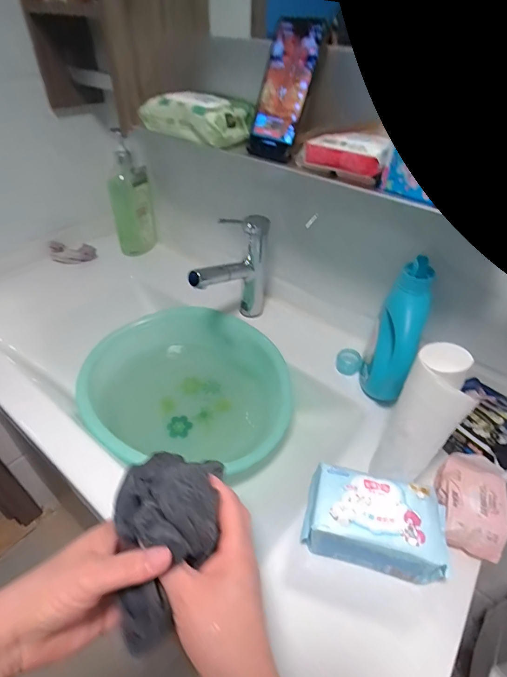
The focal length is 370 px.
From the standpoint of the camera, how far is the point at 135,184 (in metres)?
0.836

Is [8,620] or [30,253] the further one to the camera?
[30,253]

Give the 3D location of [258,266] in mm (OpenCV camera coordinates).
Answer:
(9, -139, 707)

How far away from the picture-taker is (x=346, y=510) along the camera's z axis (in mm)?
399

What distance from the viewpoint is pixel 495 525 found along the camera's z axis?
0.412 metres

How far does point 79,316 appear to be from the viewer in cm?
86.1

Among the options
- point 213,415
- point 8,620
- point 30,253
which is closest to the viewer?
point 8,620

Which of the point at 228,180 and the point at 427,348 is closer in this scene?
the point at 427,348

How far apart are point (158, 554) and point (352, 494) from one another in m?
0.241

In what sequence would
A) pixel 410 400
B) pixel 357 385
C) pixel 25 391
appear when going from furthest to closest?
1. pixel 25 391
2. pixel 357 385
3. pixel 410 400

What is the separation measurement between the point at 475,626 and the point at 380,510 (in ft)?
2.724

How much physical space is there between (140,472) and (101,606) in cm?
9.9

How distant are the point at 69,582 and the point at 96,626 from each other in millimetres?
63

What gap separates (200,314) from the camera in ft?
2.522

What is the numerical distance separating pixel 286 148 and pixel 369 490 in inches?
18.15

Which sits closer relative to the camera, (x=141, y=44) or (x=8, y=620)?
(x=8, y=620)

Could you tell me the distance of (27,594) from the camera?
0.807 ft

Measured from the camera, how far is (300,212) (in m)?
0.793

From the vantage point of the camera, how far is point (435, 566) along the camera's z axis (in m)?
0.369

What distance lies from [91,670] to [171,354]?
0.772m

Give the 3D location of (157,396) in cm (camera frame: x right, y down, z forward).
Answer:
(-18.9, 11.4, 72.6)

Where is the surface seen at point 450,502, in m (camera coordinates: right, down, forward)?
(0.234, 0.194, 0.435)

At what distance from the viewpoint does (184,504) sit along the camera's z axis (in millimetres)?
275
